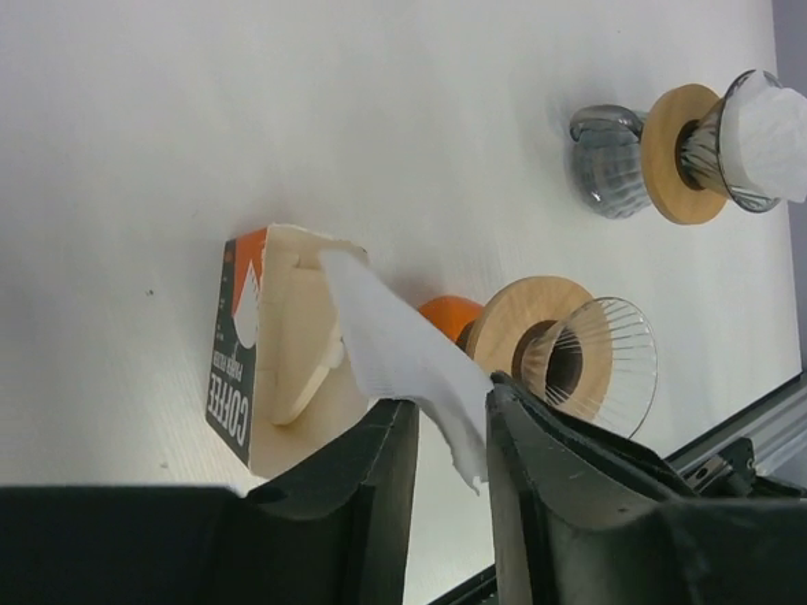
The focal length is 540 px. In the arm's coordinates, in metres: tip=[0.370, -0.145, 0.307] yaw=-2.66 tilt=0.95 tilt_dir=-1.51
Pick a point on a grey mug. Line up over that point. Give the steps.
Grey mug: pixel (610, 163)
Spot straight below the gripper: (297, 355)
Error right in the image: about 0.303 m
Error up in the image: about 0.162 m
Image right, in the arm's axes = (cos(yaw), sin(yaw)) = (cos(-2.66), sin(-2.66)) = (-0.886, -0.463)
Image up, in the arm's axes = (-sin(yaw), cos(yaw)) = (0.463, -0.886)
Move = error right * image right + error up * image up = 0.303 * (-0.886, -0.463) + 0.162 * (0.463, -0.886) = (-0.193, -0.284) m
New position = tip + move = (0.370, -0.145) + (-0.193, -0.284) = (0.177, -0.429) m
Distance to move = sqrt((-0.193)^2 + (-0.284)^2) = 0.343 m
Lined up before the move (within 0.02 m)? 0.343 >= 0.02, so no
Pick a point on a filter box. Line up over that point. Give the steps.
Filter box: pixel (248, 359)
Spot straight below the gripper: (297, 355)
Error right in the image: about -0.026 m
Error up in the image: about -0.001 m
Image right, in the arm's axes = (cos(yaw), sin(yaw)) = (cos(-2.66), sin(-2.66)) = (-0.886, -0.463)
Image up, in the arm's axes = (-sin(yaw), cos(yaw)) = (0.463, -0.886)
Move = error right * image right + error up * image up = -0.026 * (-0.886, -0.463) + (-0.001) * (0.463, -0.886) = (0.023, 0.013) m
New position = tip + move = (0.370, -0.145) + (0.023, 0.013) = (0.393, -0.132) m
Distance to move = sqrt(0.023^2 + 0.013^2) = 0.026 m
Lined up before the move (within 0.02 m)? 0.026 >= 0.02, so no
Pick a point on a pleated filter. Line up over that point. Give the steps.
Pleated filter: pixel (770, 130)
Spot straight below the gripper: (297, 355)
Error right in the image: about 0.341 m
Error up in the image: about 0.160 m
Image right, in the arm's axes = (cos(yaw), sin(yaw)) = (cos(-2.66), sin(-2.66)) = (-0.886, -0.463)
Image up, in the arm's axes = (-sin(yaw), cos(yaw)) = (0.463, -0.886)
Move = error right * image right + error up * image up = 0.341 * (-0.886, -0.463) + 0.160 * (0.463, -0.886) = (-0.228, -0.300) m
New position = tip + move = (0.370, -0.145) + (-0.228, -0.300) = (0.142, -0.445) m
Distance to move = sqrt((-0.228)^2 + (-0.300)^2) = 0.377 m
Lined up before the move (within 0.02 m)? 0.377 >= 0.02, so no
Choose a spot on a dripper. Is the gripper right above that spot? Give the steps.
Dripper: pixel (589, 362)
Spot straight below the gripper: (297, 355)
Error right in the image: about 0.196 m
Error up in the image: about -0.011 m
Image right, in the arm's axes = (cos(yaw), sin(yaw)) = (cos(-2.66), sin(-2.66)) = (-0.886, -0.463)
Image up, in the arm's axes = (-sin(yaw), cos(yaw)) = (0.463, -0.886)
Move = error right * image right + error up * image up = 0.196 * (-0.886, -0.463) + (-0.011) * (0.463, -0.886) = (-0.179, -0.081) m
New position = tip + move = (0.370, -0.145) + (-0.179, -0.081) = (0.191, -0.226) m
Distance to move = sqrt((-0.179)^2 + (-0.081)^2) = 0.196 m
Lined up (within 0.02 m)? 0.196 >= 0.02, so no
